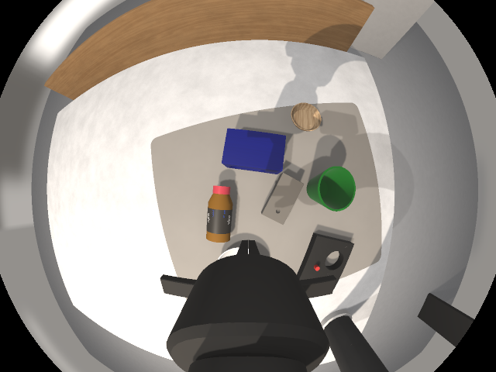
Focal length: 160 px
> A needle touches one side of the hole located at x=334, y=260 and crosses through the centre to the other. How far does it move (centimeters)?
4.2 cm.
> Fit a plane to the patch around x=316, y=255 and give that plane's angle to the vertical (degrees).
90°.
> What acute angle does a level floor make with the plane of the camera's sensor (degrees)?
3°.
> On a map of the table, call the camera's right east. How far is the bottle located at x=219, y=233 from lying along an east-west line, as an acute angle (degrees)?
85°.
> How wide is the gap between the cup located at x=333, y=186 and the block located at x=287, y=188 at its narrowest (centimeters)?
1.1 cm.
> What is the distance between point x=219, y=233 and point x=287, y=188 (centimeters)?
13.4 cm.
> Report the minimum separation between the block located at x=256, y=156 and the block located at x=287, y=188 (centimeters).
0.5 cm.
